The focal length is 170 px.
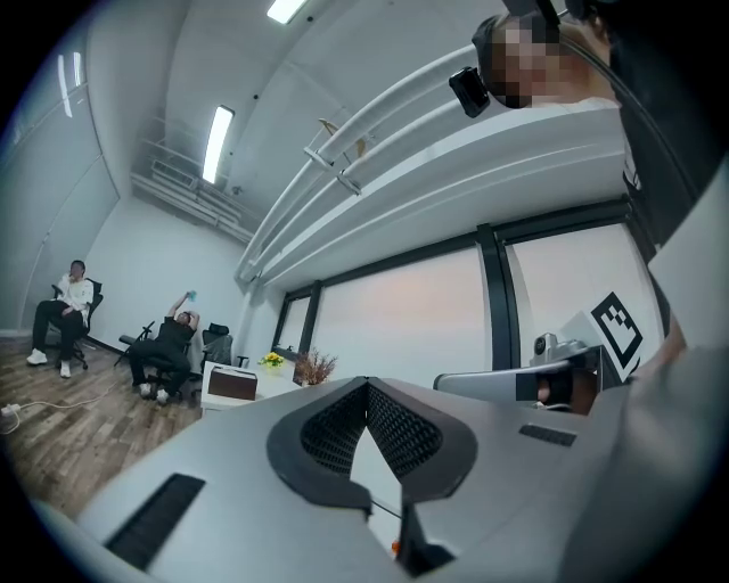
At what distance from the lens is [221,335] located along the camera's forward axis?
2.303 m

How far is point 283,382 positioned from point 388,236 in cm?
127.7

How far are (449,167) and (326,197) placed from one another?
32.03 inches

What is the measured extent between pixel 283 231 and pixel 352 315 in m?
1.058

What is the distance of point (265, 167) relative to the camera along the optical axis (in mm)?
2055

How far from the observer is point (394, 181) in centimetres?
95.4

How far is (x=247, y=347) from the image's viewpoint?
245.8 centimetres

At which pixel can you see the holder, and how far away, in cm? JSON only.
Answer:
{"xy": [231, 385], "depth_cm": 56.0}

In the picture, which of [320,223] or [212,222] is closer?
[320,223]

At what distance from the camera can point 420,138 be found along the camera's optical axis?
0.651 metres

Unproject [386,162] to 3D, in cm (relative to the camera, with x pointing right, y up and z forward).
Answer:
(11.4, 71.3, 80.4)

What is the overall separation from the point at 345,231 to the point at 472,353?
51.70 inches

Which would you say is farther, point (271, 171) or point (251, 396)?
point (271, 171)

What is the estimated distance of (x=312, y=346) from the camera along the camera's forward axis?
1.752 meters

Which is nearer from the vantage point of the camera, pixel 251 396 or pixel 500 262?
pixel 251 396

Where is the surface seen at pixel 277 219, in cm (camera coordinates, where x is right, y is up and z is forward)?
(-78.0, 65.0, 135.4)

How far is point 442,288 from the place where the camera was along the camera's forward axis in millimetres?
1000

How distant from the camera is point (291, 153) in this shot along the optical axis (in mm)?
1848
